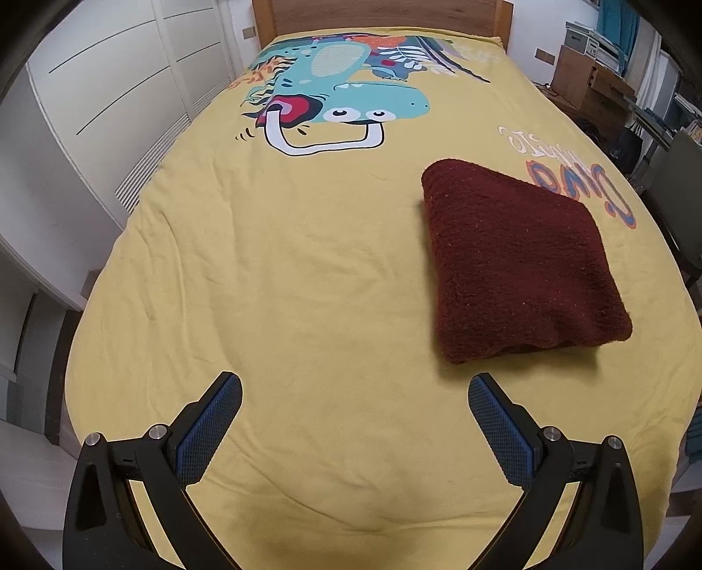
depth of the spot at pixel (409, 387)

26.8 cm

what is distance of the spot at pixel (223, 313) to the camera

31.5 cm

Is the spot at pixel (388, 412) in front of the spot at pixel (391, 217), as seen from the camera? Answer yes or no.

yes

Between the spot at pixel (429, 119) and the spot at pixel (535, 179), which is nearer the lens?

the spot at pixel (535, 179)

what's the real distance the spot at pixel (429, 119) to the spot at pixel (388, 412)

59.9 cm

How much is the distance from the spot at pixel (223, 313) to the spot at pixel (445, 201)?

30.0 cm

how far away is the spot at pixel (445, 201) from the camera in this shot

28.1 cm

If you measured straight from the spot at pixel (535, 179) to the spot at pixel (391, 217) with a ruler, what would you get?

32.1 cm

